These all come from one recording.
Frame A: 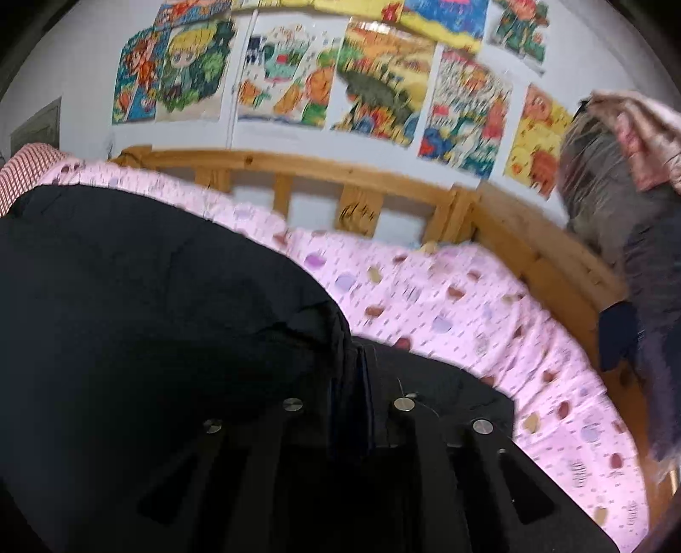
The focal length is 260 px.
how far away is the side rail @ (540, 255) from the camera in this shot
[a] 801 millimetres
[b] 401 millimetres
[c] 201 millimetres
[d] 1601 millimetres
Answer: [b] 401 millimetres
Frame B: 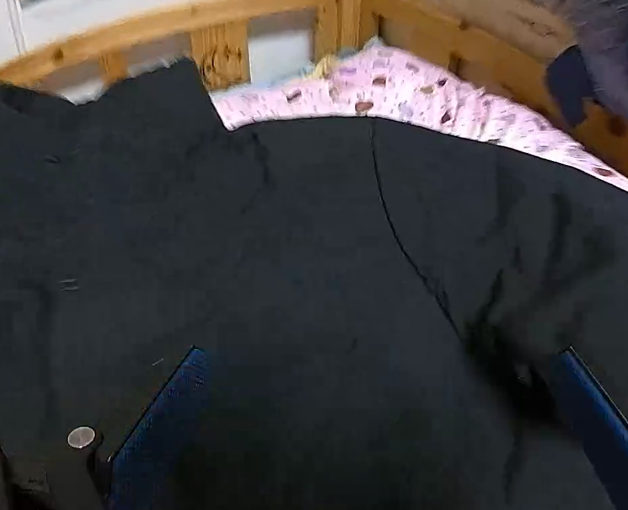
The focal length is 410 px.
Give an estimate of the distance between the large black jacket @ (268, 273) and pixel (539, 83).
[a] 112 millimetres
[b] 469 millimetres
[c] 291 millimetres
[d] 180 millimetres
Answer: [b] 469 millimetres
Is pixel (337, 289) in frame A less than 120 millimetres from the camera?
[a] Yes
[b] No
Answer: [b] No
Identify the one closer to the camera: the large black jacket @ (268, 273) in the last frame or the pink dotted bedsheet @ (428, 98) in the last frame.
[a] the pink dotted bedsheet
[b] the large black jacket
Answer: [b] the large black jacket
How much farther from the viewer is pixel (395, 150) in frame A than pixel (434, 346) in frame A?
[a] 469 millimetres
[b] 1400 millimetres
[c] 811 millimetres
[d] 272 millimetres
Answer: [a] 469 millimetres
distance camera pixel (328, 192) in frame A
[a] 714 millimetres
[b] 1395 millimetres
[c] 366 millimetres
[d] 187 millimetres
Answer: [a] 714 millimetres
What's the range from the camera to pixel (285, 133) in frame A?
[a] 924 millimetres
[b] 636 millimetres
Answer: [b] 636 millimetres
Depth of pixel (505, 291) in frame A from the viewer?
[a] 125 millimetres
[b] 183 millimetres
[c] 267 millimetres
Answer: [c] 267 millimetres
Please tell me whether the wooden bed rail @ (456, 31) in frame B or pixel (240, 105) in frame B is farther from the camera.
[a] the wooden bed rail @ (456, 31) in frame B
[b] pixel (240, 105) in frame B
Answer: [a] the wooden bed rail @ (456, 31) in frame B
